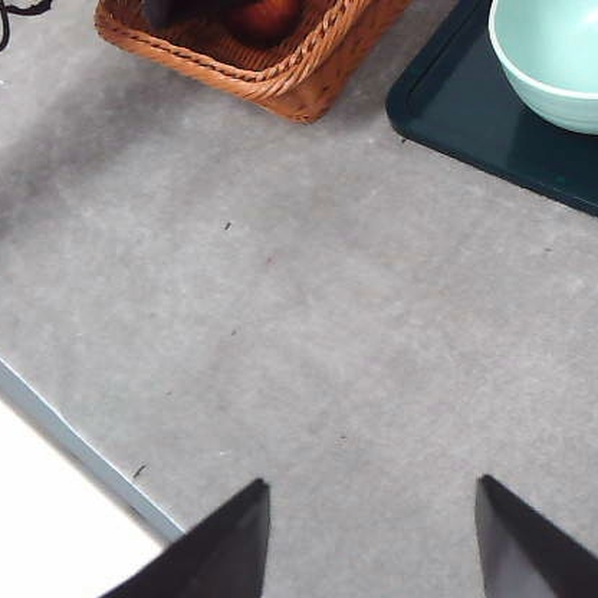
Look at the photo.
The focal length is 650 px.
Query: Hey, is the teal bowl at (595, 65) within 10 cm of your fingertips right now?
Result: nope
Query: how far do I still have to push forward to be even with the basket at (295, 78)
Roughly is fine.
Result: 28 cm
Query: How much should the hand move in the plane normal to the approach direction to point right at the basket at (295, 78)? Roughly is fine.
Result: left by 4 cm, up by 8 cm
